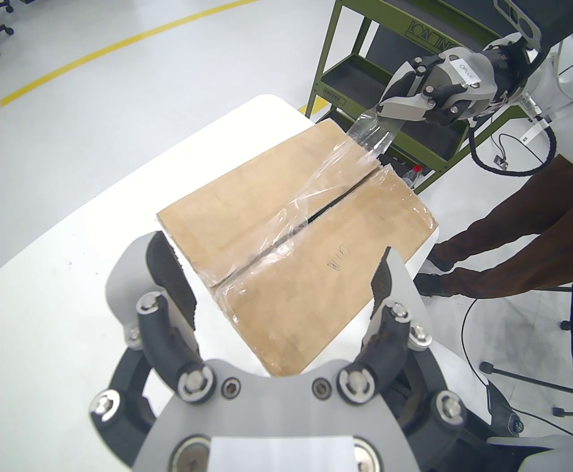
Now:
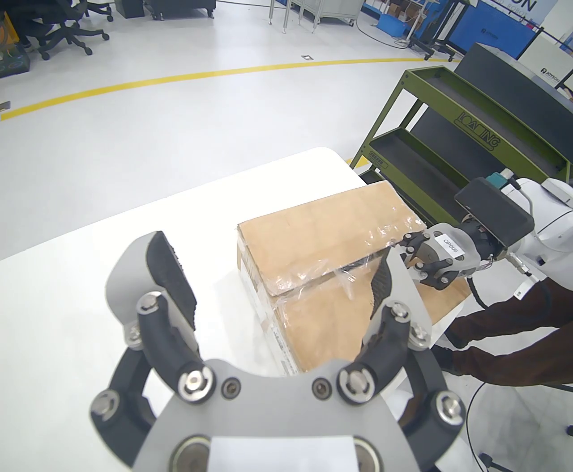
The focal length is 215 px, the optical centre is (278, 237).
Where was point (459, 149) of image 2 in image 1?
hidden
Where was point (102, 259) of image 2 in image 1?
[44, 284]
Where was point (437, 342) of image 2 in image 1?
[422, 270]
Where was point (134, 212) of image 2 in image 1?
[63, 224]
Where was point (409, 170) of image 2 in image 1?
[369, 101]
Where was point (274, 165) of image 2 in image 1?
[210, 129]
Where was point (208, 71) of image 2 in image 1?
[130, 36]
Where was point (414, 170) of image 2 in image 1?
[375, 101]
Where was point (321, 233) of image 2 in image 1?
[259, 200]
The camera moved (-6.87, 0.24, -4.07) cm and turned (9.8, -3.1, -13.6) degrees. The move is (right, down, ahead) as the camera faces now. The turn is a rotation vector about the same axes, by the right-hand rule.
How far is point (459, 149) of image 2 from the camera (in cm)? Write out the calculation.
In image 1: hidden, so can't triangulate
Depth by eye ~ 110.2 cm
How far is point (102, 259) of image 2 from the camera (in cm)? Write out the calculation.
In image 1: (44, 284)
Lens distortion: too large to triangulate
Depth by eye ~ 40.0 cm
